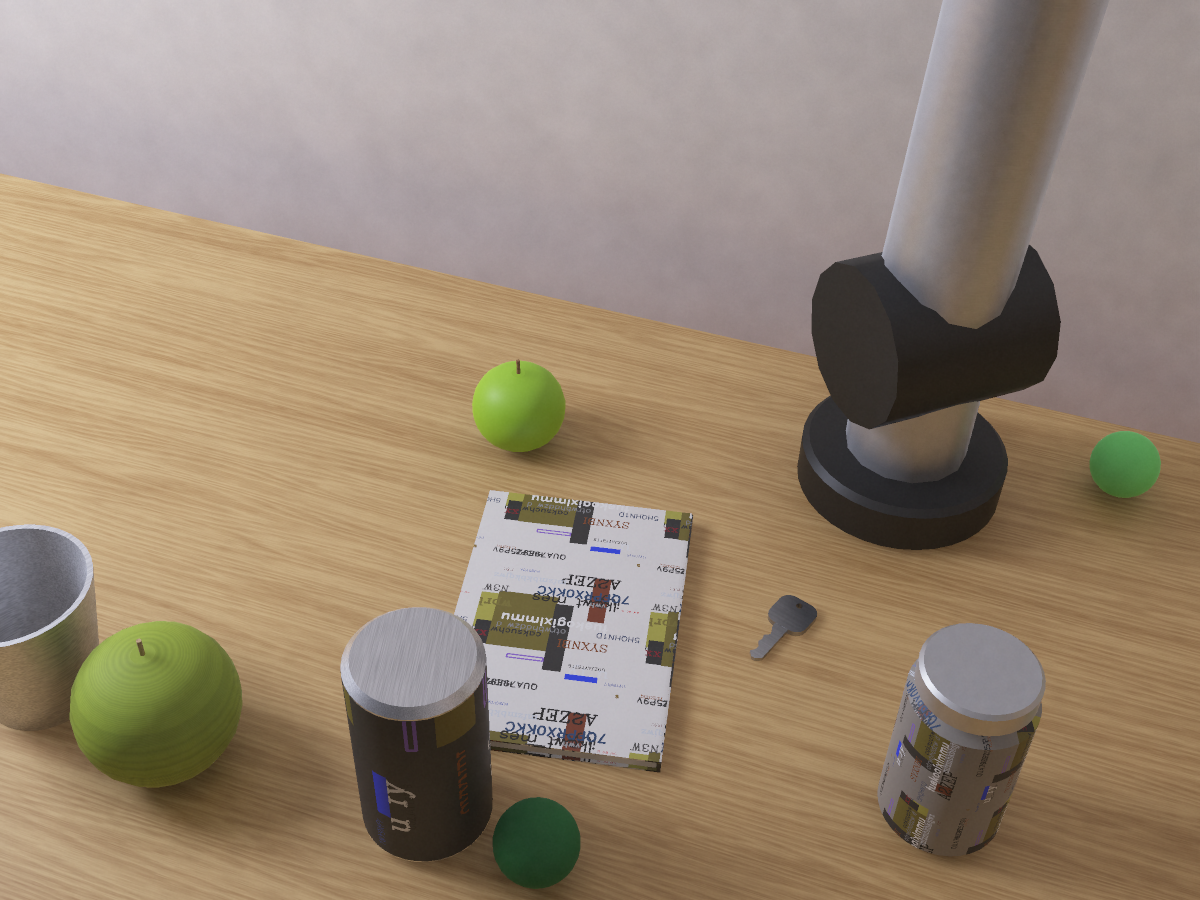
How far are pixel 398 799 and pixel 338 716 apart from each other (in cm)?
11.6

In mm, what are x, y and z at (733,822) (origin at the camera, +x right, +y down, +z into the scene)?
(68, 190, 715)

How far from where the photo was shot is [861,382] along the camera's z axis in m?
0.809

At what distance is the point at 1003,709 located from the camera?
63.1cm

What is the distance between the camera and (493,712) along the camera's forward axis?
75.2cm

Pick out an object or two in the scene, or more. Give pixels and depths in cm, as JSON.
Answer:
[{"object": "can", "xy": [420, 731], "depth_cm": 62.0}, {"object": "key", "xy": [785, 623], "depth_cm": 81.2}]

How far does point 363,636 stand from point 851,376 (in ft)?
1.104

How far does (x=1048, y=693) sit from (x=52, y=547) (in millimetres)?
551

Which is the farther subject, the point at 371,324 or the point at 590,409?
the point at 371,324

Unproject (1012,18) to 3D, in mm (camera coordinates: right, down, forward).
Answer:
(191, -200, 648)

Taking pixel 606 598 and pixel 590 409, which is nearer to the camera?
pixel 606 598

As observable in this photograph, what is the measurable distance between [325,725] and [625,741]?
0.532 ft

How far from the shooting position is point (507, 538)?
2.787 feet

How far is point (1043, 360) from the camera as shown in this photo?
80.4cm

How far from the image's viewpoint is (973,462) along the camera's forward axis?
873mm

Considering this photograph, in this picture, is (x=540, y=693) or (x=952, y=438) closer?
(x=540, y=693)

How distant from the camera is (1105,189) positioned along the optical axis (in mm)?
966

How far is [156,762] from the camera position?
26.80 inches
